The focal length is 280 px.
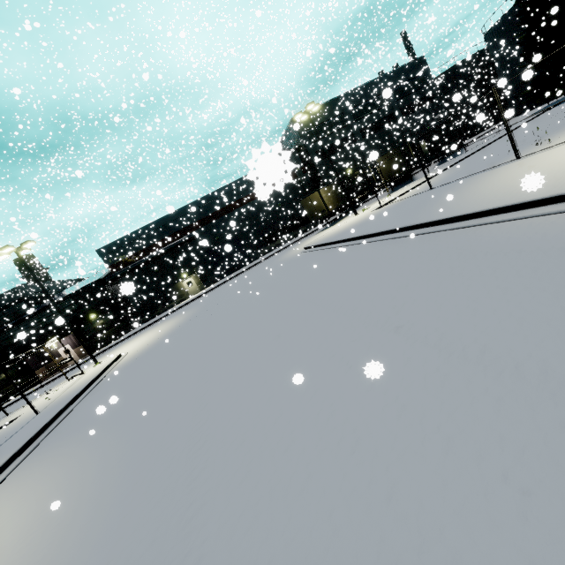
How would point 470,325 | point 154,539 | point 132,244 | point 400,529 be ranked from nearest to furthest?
point 400,529 → point 154,539 → point 470,325 → point 132,244

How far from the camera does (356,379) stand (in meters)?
4.07

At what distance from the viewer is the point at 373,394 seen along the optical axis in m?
3.63

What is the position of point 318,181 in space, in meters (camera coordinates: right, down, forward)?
(5.51, -15.58, 43.53)

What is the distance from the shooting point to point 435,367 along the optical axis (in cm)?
351

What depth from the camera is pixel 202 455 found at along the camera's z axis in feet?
14.2

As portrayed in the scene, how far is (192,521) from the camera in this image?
3225mm

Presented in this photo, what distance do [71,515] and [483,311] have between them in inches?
285

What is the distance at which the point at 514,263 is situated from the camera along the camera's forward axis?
4.82 meters

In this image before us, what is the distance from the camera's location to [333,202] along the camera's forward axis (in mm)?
30766

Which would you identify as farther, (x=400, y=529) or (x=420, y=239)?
(x=420, y=239)

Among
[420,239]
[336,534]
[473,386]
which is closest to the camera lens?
[336,534]

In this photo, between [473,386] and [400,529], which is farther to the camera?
[473,386]

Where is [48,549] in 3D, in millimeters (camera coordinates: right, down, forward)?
(-3409, 3885, 4109)

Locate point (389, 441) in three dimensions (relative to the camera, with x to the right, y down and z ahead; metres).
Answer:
(1.09, 1.62, 2.88)

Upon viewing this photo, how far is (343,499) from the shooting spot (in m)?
2.58

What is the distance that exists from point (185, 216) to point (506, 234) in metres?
37.4

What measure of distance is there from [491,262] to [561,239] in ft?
3.31

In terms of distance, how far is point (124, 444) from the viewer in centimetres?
611

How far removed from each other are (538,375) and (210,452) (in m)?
4.22

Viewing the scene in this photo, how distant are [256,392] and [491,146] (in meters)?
26.4

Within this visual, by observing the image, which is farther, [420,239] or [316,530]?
[420,239]

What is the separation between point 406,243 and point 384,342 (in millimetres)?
5853
